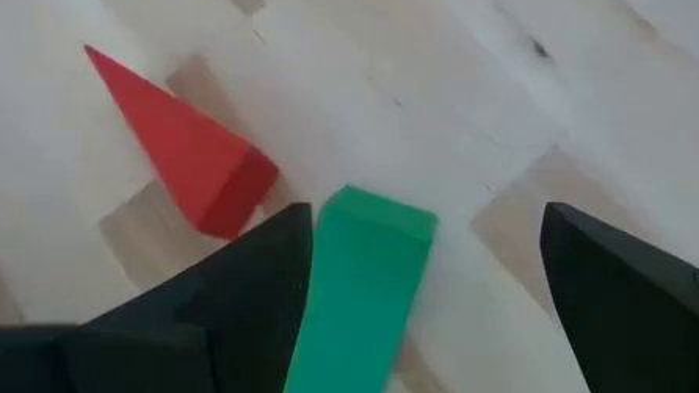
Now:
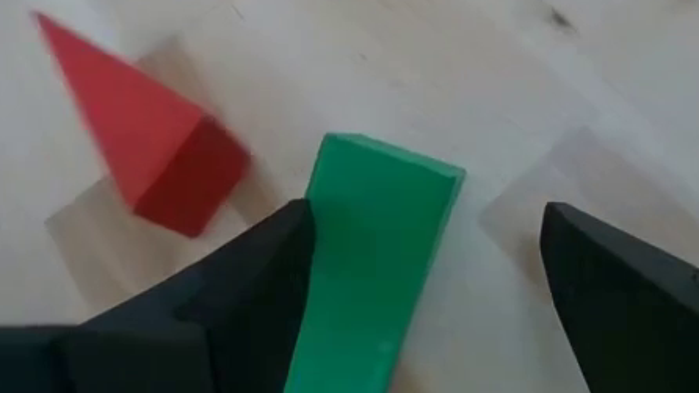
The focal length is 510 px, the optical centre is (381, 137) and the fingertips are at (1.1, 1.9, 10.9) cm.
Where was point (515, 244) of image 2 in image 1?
[499, 245]
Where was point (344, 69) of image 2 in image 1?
[354, 90]
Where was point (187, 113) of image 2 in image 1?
[234, 146]
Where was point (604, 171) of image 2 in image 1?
[570, 184]
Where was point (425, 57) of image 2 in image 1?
[425, 80]
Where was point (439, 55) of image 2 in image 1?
[437, 79]
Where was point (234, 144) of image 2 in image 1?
[267, 164]
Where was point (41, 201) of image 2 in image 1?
[92, 204]
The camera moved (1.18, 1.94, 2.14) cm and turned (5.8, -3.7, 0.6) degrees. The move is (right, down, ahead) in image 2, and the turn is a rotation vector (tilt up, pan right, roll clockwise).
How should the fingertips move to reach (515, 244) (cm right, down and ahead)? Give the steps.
Match in image 1: (499, 245)
Lens distortion: small
Corrected for the turn = (499, 245) rotated by (-5.8, 3.7, -0.6) degrees = (540, 301)
Shift in y = 301 - 244 = 57 px
Pixels from centre = 301 - 137 = 164 px
Depth = (focal length · move down - pixels from centre · move ahead) / shift = (510 · 1.94 - 164 · 2.14) / 57 = (989.4 - 350.96) / 57 = 638.44 / 57 = 11.2 cm
Right of the camera = (x - centre x) · depth / focal length = (515 - 381) · 11.2 / 510 = 2.9 cm
Down from the camera = (y - centre y) · depth / focal length = (244 - 137) · 11.2 / 510 = 2.3 cm
Offset = (right, down, depth) - fingertips = (2.9, 2.3, 11.2) - (1.1, 1.9, 10.9) = (1.8, 0.4, 0.3) cm
Between the fingers? yes
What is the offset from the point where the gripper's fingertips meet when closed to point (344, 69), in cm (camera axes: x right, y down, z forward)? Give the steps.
Match in image 1: (354, 90)
Lens distortion: small
Corrected for the turn = (354, 90) rotated by (-5.8, 3.7, -0.6) degrees = (387, 142)
Shift in y = 142 - 69 = 73 px
Pixels from centre = 142 - 137 = 5 px
Depth = (focal length · move down - pixels from centre · move ahead) / shift = (510 · 1.94 - 5 · 2.14) / 73 = (989.4 - 10.7) / 73 = 978.7 / 73 = 13.4 cm
Right of the camera = (x - centre x) · depth / focal length = (344 - 381) · 13.4 / 510 = -1.0 cm
Down from the camera = (y - centre y) · depth / focal length = (69 - 137) · 13.4 / 510 = -1.8 cm
Offset = (right, down, depth) - fingertips = (-1.0, -1.8, 13.4) - (1.1, 1.9, 10.9) = (-2.1, -3.7, 2.5) cm
Between the fingers? no
